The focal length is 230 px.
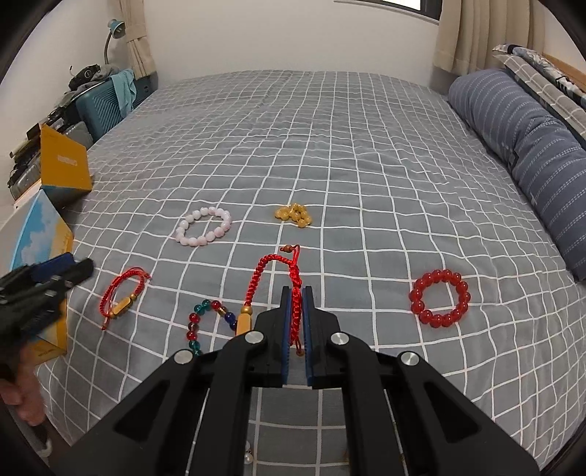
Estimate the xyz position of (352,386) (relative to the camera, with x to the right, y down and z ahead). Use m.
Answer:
(0.015, 0.041, 0.051)

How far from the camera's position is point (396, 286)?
22.1 centimetres

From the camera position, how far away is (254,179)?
353mm

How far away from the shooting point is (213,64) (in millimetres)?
823

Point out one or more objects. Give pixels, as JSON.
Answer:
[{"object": "red braided bracelet", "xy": [273, 271]}, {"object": "multicolour bead bracelet", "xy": [199, 322]}]

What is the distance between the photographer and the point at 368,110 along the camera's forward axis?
61.4 centimetres

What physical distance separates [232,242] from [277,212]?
71 mm

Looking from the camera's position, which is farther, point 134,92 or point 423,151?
point 134,92

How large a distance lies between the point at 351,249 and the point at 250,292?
0.451 feet

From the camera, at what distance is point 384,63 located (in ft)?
2.471

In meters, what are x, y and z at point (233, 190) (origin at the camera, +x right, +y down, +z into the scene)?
(-0.102, -0.074, 0.332)

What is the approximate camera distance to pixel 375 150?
1.428 feet

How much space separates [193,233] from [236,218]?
0.061 m

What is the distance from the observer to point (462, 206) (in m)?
0.316

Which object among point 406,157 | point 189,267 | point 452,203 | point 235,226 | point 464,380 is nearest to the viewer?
point 464,380

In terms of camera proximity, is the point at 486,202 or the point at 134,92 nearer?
the point at 486,202

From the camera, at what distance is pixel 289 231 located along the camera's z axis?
0.893 ft

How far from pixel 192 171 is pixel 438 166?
1.666 ft
